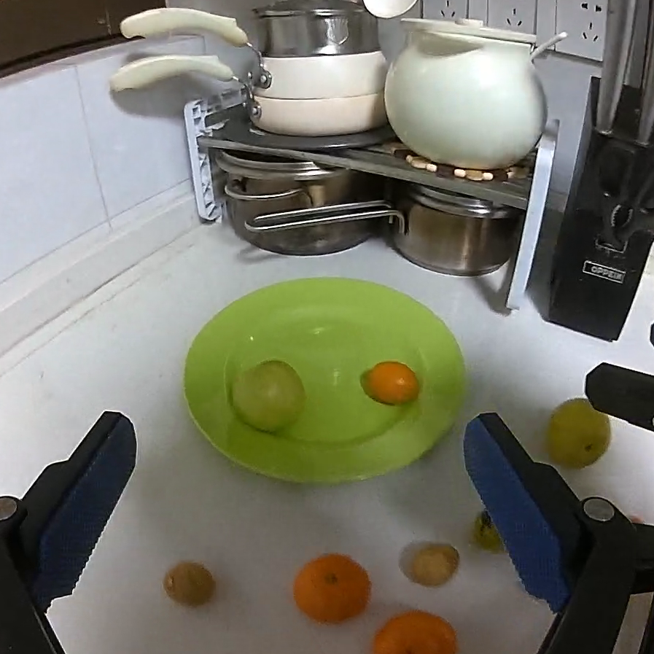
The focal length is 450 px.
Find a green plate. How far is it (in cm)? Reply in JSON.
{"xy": [335, 448], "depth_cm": 29.0}
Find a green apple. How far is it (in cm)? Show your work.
Location: (266, 394)
Edges: (236, 413), (301, 381)
Apparent size = sqrt((301 - 236)^2 + (413 - 381)^2) = 72 px
True size ≈ 4.9 cm
Distance = focal length * true size / apparent size = 450 * 4.9 / 72 = 30.6 cm
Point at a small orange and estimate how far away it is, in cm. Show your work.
Location: (390, 380)
Edges: (361, 383), (419, 383)
Apparent size = 419 - 361 = 58 px
True size ≈ 4.3 cm
Distance = focal length * true size / apparent size = 450 * 4.3 / 58 = 33.4 cm
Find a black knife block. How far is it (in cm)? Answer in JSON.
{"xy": [621, 230], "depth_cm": 31.6}
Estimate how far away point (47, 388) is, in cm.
35.3
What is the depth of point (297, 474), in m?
0.27
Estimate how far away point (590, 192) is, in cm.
31.6
